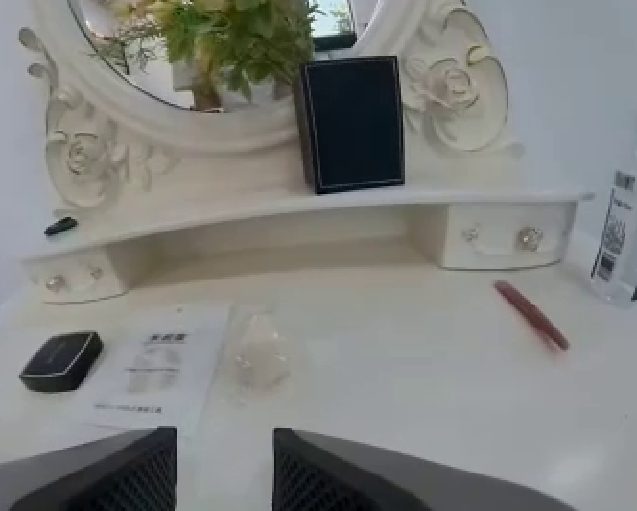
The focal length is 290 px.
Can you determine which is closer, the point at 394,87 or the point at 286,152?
the point at 394,87

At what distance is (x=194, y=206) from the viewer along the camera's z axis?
33.0cm

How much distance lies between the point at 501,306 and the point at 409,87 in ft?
0.87

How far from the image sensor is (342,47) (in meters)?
0.32

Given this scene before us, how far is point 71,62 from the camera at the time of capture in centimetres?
26.3

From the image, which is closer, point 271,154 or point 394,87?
point 394,87

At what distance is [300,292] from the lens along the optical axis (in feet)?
0.98

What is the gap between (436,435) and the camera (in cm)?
15.2

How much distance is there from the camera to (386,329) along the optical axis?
0.783 ft

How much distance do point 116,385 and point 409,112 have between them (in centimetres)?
43.1

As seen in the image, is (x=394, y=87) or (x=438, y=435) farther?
(x=394, y=87)

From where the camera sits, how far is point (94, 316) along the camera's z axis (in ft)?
0.89

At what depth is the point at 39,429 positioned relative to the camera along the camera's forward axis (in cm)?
12.7

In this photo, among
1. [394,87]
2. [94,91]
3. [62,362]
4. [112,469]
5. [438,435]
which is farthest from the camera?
[94,91]

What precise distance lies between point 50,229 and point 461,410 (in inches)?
20.54

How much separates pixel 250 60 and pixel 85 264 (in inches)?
14.08

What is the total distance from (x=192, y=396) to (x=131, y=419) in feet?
0.15

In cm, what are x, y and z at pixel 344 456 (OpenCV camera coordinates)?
(1.0, 5.7, 7.4)

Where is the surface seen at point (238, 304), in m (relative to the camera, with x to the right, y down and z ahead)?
(-0.079, 0.049, 0.280)

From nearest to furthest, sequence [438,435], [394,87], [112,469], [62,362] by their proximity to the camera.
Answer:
1. [112,469]
2. [438,435]
3. [62,362]
4. [394,87]

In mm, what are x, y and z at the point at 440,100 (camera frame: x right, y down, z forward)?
(152, -184, 340)

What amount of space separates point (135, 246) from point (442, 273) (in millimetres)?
381

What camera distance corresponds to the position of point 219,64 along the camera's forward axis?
14.61 inches
